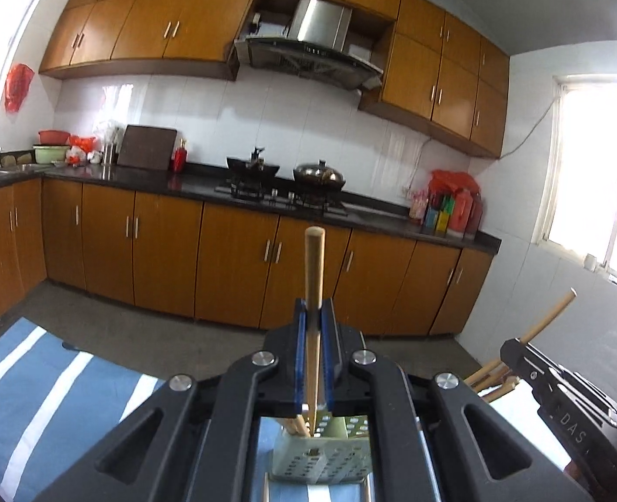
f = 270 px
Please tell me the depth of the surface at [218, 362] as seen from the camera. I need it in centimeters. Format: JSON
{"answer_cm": 120}
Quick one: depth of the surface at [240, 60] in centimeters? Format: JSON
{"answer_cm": 134}
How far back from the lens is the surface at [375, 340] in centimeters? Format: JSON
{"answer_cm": 168}
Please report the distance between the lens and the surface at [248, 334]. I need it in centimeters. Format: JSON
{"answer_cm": 148}
